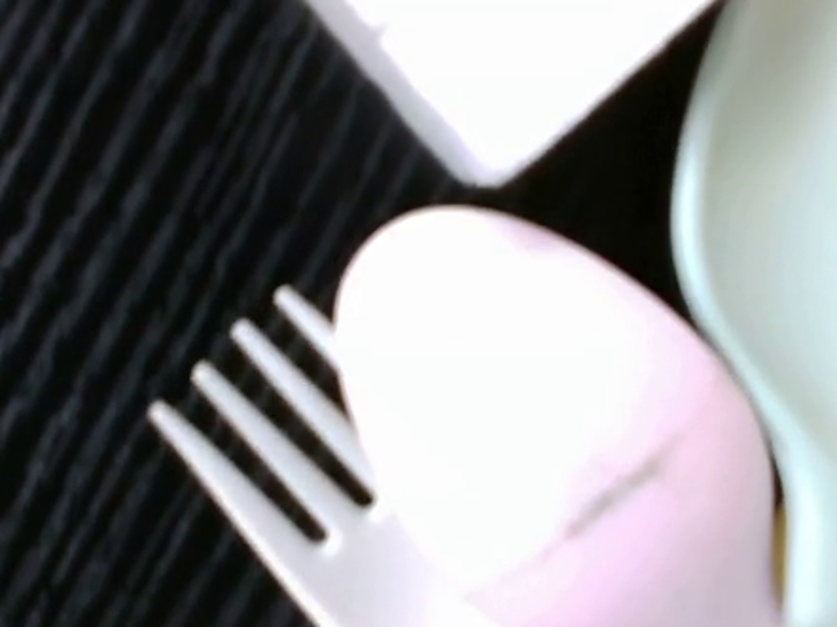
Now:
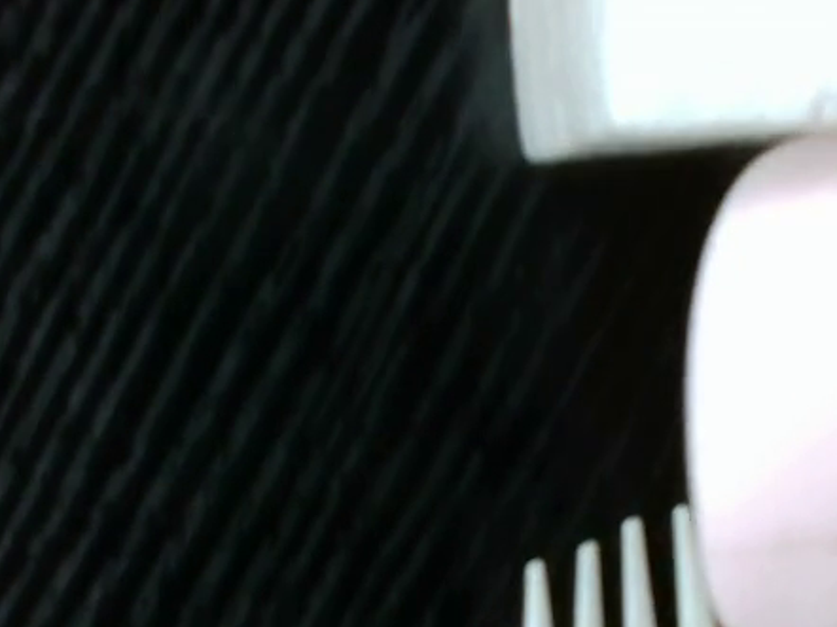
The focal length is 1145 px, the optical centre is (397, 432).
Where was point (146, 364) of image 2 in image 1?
[37, 138]
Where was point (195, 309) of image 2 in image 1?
[83, 87]
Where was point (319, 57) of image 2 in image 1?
out of view
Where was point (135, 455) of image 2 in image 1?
[26, 225]
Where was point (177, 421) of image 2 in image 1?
[65, 195]
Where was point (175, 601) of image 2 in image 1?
[63, 369]
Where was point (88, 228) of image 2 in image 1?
out of view
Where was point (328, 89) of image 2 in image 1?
out of view
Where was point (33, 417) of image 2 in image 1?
out of view
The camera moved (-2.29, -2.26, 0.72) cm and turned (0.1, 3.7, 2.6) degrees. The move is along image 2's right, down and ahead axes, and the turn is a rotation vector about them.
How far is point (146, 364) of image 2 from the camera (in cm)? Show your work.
Match in image 1: (37, 138)
Lens distortion: small
Without the rotation = (37, 138) rotated by (-0.1, -3.7, -2.6) degrees = (-59, 152)
Shift in y = 152 - 364 = -212 px
Pixels from centre = 152 - 432 = -280 px
Depth = (focal length · move down - pixels from centre · move ahead) / shift = (1145 · (-2.26) - (-280) · 0.72) / (-212) = (-2587.7 - (-201.6)) / (-212) = -2386.1 / (-212) = 11.3 cm
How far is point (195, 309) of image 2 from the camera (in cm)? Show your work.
Match in image 1: (83, 87)
Lens distortion: small
Without the rotation = (83, 87) rotated by (-0.1, -3.7, -2.6) degrees = (-14, 99)
Shift in y = 99 - 309 = -210 px
Pixels from centre = 99 - 432 = -333 px
Depth = (focal length · move down - pixels from centre · move ahead) / shift = (1145 · (-2.26) - (-333) · 0.72) / (-210) = (-2587.7 - (-239.76)) / (-210) = -2347.94 / (-210) = 11.2 cm
